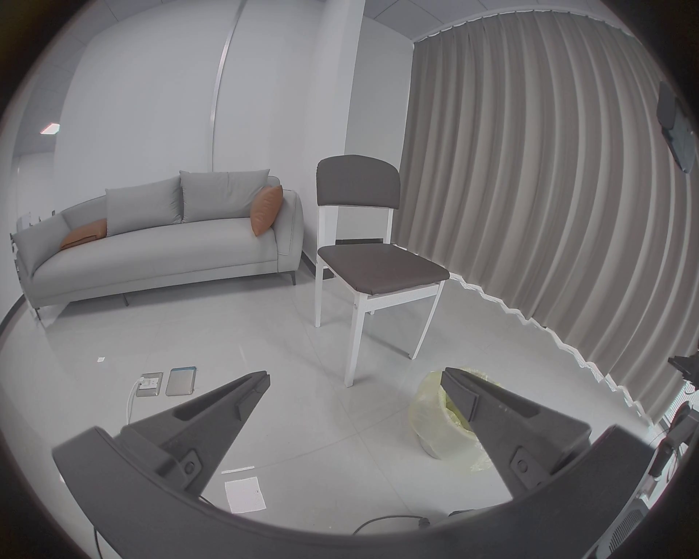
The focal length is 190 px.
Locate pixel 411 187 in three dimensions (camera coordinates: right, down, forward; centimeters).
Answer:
(72.9, -111.0, 205.7)

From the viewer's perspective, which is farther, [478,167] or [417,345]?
[478,167]

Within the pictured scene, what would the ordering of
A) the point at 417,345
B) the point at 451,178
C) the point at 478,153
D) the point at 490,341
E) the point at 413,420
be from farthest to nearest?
the point at 451,178 → the point at 478,153 → the point at 490,341 → the point at 417,345 → the point at 413,420

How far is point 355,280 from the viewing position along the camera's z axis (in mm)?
498

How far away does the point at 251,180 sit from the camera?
1.269 metres

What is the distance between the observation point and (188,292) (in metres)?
1.045

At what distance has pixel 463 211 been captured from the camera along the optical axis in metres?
1.546

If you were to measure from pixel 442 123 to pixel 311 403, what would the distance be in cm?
251.5

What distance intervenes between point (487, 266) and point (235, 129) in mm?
2556

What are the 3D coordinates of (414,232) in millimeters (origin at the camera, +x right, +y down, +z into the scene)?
(752, -571, 2121)

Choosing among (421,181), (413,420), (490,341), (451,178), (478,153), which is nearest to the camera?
(413,420)

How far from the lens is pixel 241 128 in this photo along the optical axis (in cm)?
123.7

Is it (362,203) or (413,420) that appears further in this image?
(362,203)

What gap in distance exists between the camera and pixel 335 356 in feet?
2.600

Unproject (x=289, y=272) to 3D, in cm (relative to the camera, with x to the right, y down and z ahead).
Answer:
(-41.2, -5.9, 123.5)

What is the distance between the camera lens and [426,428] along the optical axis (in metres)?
0.395

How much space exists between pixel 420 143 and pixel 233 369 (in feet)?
8.447

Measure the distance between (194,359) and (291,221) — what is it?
88.6 centimetres

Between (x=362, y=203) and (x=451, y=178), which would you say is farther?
(x=451, y=178)

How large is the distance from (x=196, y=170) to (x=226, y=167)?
0.282 m

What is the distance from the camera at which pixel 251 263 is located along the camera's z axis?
107.3cm

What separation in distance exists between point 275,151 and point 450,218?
180.5cm

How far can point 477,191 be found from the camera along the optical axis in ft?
4.591
